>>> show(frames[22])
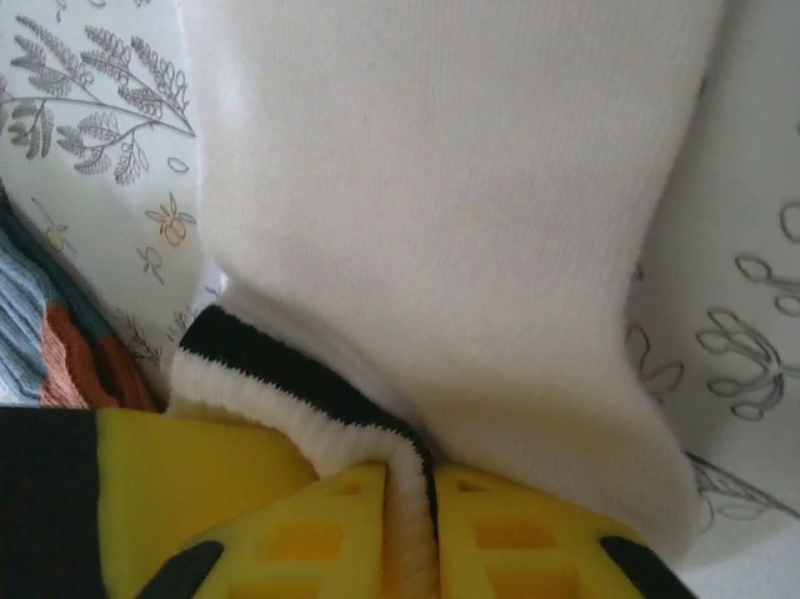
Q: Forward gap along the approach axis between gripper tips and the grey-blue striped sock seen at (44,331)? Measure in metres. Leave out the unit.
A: 0.061
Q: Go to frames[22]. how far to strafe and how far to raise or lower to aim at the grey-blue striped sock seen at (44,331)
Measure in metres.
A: left by 0.111, then up by 0.000
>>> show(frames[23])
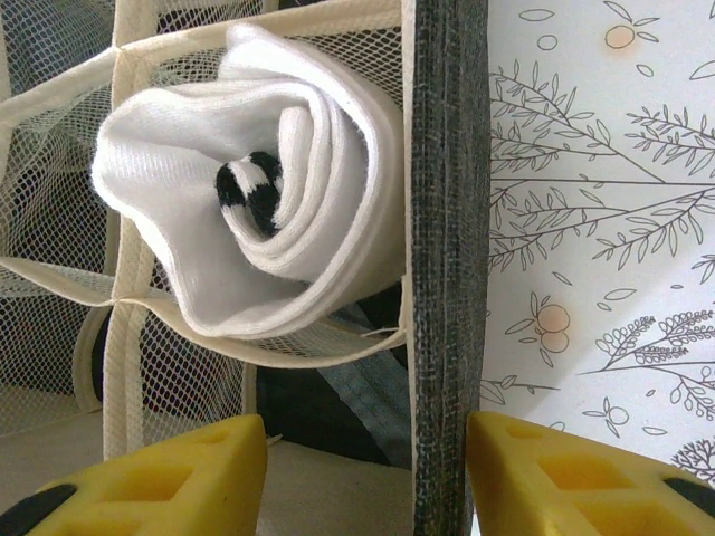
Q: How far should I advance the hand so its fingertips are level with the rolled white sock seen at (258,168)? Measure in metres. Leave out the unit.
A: 0.023
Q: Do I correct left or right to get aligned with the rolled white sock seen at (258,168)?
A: left
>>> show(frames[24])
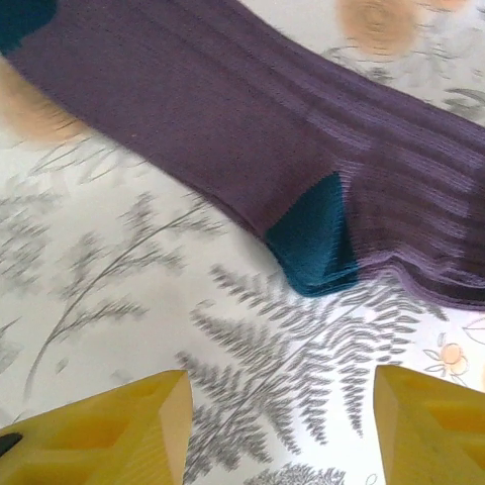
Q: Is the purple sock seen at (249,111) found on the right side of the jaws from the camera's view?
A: nope
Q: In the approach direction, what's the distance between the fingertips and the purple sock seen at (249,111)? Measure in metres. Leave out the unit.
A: 0.106
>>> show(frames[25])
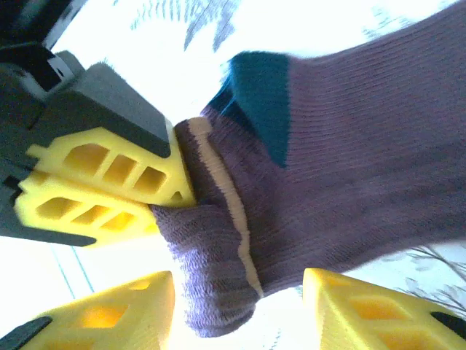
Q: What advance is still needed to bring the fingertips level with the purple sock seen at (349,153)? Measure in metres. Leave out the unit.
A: 0.032
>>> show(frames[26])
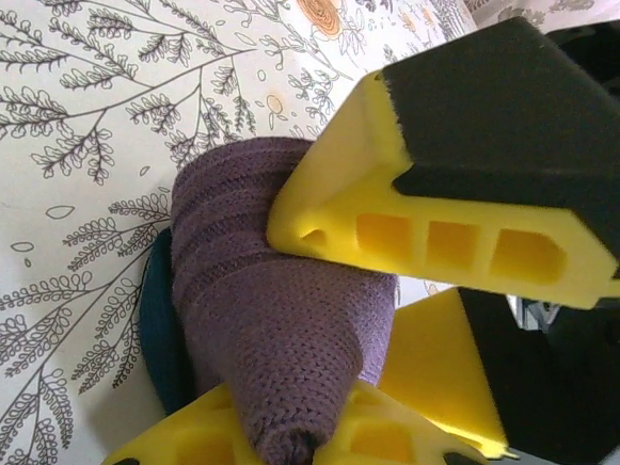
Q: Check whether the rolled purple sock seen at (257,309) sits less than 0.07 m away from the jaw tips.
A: yep
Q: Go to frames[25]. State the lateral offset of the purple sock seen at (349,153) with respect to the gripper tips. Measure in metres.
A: right by 0.043
